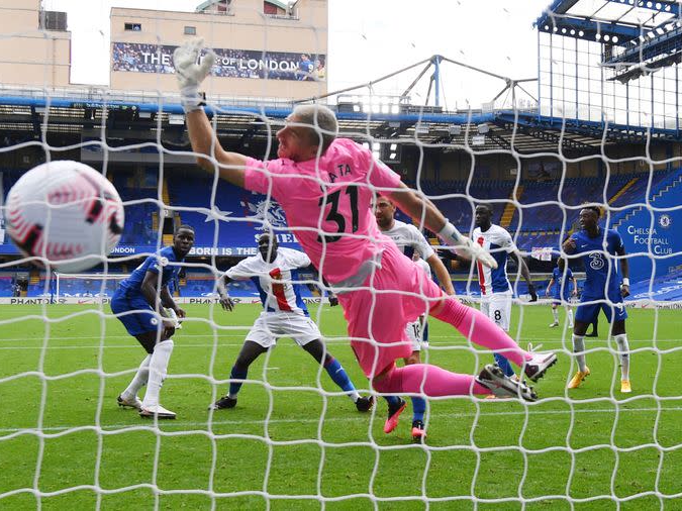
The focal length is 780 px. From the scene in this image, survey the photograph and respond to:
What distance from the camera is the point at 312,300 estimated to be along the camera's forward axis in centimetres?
3142

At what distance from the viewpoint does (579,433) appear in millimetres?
6261

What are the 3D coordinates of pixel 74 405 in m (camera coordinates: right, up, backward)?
(-2.60, -1.46, -7.54)

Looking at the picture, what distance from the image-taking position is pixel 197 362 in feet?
37.0

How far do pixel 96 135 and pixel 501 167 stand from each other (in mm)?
19493

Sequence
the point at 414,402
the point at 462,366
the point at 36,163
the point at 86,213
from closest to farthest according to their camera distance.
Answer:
the point at 86,213 → the point at 414,402 → the point at 462,366 → the point at 36,163

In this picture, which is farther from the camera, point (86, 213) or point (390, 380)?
point (390, 380)

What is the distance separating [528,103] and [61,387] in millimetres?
26440

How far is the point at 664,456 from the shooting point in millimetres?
5573

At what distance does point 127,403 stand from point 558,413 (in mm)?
4032

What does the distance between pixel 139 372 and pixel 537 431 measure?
3.59m

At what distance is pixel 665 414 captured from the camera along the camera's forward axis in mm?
7100

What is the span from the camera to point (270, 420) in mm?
6735

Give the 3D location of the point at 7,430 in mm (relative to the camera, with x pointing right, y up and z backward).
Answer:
(-2706, -1423, -6252)

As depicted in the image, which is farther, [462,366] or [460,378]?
[462,366]

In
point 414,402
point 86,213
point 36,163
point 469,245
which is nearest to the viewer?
point 86,213

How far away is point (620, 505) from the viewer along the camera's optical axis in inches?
178

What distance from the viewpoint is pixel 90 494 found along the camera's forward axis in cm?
460

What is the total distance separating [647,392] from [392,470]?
4548 mm

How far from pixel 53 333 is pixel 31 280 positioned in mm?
17598

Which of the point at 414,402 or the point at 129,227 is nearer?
the point at 414,402

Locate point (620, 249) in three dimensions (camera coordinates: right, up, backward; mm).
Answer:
(2966, 59, -8356)

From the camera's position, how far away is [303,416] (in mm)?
6993
